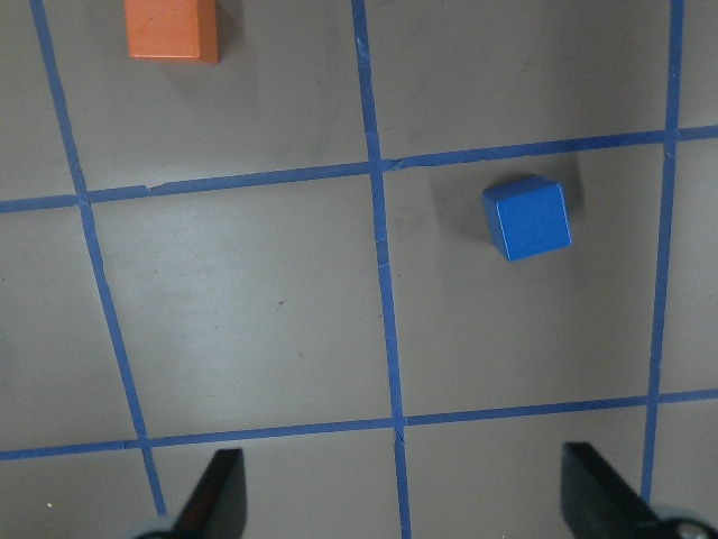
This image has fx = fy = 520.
> Estimate how far from the lens the blue block is. I need it in centimeters. Number only. (Use 'unknown' if it's out of view.)
38.3
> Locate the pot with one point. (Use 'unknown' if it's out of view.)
unknown
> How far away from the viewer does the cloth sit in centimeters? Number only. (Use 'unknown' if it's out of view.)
unknown
> What distance separates the point at (220,337) from the camera in centimeters? Number only.
46.8
